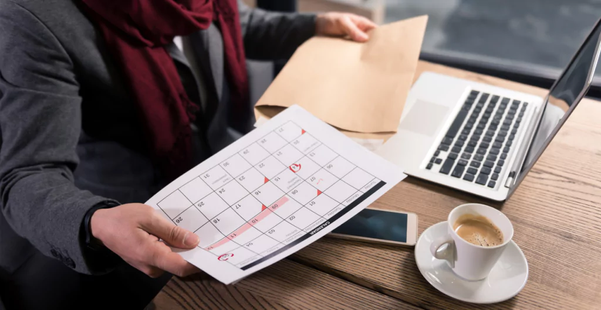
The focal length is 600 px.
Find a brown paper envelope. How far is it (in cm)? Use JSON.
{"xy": [351, 78], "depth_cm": 94.9}
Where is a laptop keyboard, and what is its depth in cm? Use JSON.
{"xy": [479, 138], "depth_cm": 88.1}
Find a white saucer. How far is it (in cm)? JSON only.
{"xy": [467, 289], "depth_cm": 68.8}
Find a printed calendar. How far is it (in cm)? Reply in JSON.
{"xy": [272, 194], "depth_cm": 75.0}
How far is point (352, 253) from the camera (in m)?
0.735
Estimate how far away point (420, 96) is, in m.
0.989
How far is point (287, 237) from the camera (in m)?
0.702
